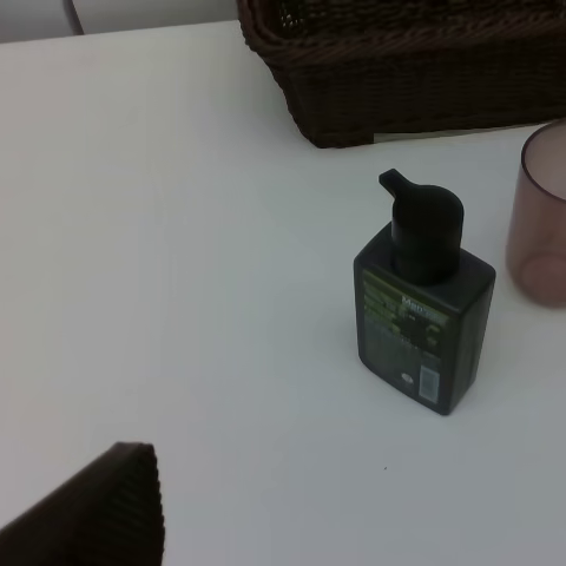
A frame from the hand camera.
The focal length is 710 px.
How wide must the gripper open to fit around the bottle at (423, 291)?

about 6.5 centimeters

